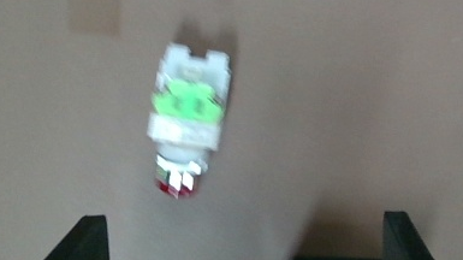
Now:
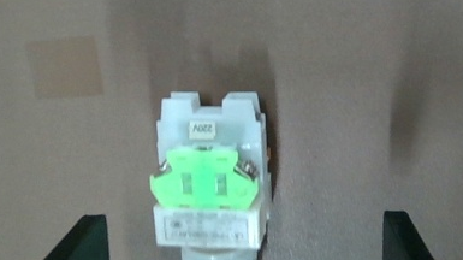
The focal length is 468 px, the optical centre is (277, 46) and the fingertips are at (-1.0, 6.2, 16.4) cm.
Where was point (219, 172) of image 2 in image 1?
[199, 98]
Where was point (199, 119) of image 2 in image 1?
[190, 64]
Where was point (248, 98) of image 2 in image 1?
[222, 56]
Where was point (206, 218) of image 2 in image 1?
[184, 125]
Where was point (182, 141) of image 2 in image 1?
[176, 75]
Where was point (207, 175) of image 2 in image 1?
[191, 99]
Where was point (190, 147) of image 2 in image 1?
[182, 80]
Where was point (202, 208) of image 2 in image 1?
[183, 118]
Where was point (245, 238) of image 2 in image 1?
[208, 142]
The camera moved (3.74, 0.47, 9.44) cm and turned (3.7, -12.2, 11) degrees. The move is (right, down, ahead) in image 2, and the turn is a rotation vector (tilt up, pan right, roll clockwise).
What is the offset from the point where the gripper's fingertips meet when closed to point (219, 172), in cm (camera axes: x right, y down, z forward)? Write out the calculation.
Match in image 1: (199, 98)
Lens distortion: small
Without the rotation = (199, 98) rotated by (-3.7, 12.2, -11) degrees = (313, 133)
Disparity in x = 313 - 219 = 94 px
Pixels from centre = 313 - 277 = 36 px
Depth = (focal length · move right - pixels from centre · move ahead) / disparity = (468 · 3.74 - 36 · 9.44) / 94 = (1750.32 - 339.84) / 94 = 1410.48 / 94 = 15.0 cm
Right of the camera = (x - centre x) · depth / focal length = (219 - 277) · 15.0 / 468 = -1.9 cm
Down from the camera = (y - centre y) · depth / focal length = (172 - 46) · 15.0 / 468 = 4.0 cm
From the fingertips = (right, down, depth) - fingertips = (-1.9, 4.0, 15.0) - (-1.0, 6.2, 16.4) = (-0.9, -2.2, -1.4) cm
Between the fingers? no
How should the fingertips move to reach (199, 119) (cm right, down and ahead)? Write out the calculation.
Match in image 1: (190, 64)
Lens distortion: small
Without the rotation = (190, 64) rotated by (-3.7, 12.2, -11) degrees = (298, 100)
Disparity in x = 298 - 199 = 99 px
Pixels from centre = 298 - 277 = 21 px
Depth = (focal length · move right - pixels from centre · move ahead) / disparity = (468 · 3.74 - 21 · 9.44) / 99 = (1750.32 - 198.24) / 99 = 1552.08 / 99 = 15.7 cm
Right of the camera = (x - centre x) · depth / focal length = (199 - 277) · 15.7 / 468 = -2.6 cm
Down from the camera = (y - centre y) · depth / focal length = (119 - 46) · 15.7 / 468 = 2.4 cm
From the fingertips = (right, down, depth) - fingertips = (-2.6, 2.4, 15.7) - (-1.0, 6.2, 16.4) = (-1.6, -3.8, -0.7) cm
Between the fingers? no
